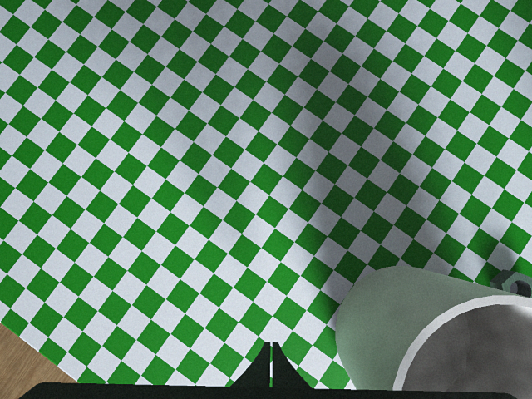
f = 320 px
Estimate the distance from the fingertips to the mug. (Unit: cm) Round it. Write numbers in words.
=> Eleven centimetres.
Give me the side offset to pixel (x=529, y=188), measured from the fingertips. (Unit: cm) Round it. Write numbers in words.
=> Right by sixteen centimetres.
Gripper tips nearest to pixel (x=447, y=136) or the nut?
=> The nut.
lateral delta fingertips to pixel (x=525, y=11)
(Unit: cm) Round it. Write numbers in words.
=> Right by sixteen centimetres.
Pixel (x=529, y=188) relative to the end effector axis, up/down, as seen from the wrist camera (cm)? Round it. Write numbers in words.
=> Up by eight centimetres.
